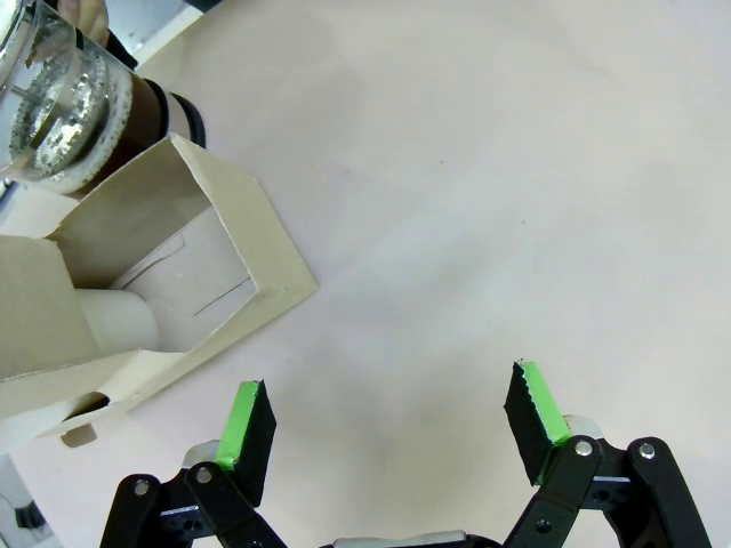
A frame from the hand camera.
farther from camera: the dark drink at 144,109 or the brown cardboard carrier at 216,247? the brown cardboard carrier
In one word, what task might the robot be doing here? unpacking
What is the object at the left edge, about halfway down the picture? an open cardboard box
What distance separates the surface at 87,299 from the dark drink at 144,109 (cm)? 11.4 cm
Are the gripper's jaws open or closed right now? wide open
